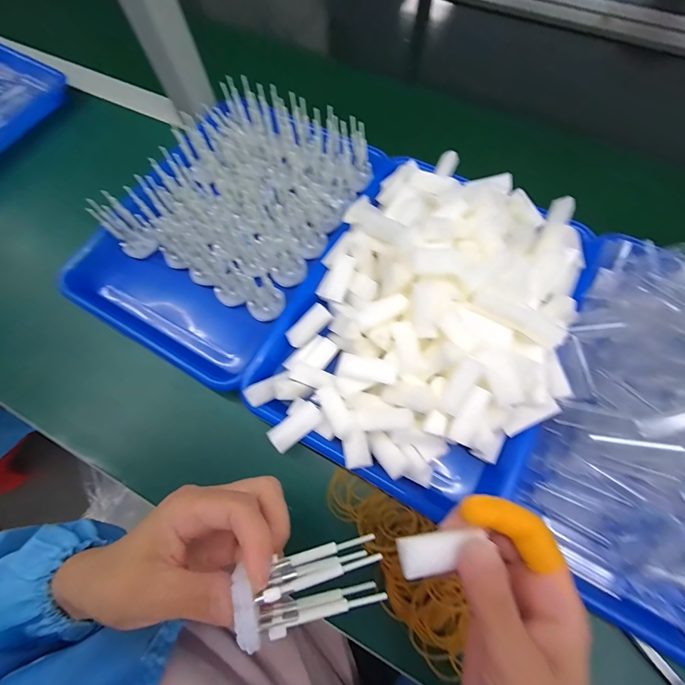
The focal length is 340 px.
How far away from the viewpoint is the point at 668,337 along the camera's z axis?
0.942 ft

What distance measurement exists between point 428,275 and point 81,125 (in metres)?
0.569

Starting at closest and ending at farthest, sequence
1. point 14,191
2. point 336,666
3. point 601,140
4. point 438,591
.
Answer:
point 438,591 < point 336,666 < point 14,191 < point 601,140

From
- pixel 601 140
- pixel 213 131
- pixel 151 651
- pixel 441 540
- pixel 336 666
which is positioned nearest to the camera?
pixel 441 540

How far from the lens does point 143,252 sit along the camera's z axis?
15.23 inches

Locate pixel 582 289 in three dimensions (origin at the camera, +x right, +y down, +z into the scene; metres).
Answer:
(0.233, -0.051, 0.326)

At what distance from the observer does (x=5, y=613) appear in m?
0.207

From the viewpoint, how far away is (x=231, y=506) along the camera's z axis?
178 mm

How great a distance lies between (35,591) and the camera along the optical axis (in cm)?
20.9

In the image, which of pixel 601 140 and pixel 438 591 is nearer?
pixel 438 591

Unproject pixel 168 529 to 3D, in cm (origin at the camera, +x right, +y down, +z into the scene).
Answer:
(-9.6, 10.3, 18.5)

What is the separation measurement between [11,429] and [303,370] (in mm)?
934

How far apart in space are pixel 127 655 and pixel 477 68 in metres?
1.777

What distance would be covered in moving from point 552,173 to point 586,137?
175 millimetres

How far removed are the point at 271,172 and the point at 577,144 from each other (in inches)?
68.99

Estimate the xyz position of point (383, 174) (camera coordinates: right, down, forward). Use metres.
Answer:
(0.047, -0.193, 0.384)

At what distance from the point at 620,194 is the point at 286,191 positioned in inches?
68.59

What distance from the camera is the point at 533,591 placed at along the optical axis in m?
0.180

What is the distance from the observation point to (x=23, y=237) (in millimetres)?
482

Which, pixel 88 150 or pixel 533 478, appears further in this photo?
pixel 88 150

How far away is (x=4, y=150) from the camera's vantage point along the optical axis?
1.544ft

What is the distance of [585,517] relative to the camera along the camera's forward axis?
272 mm
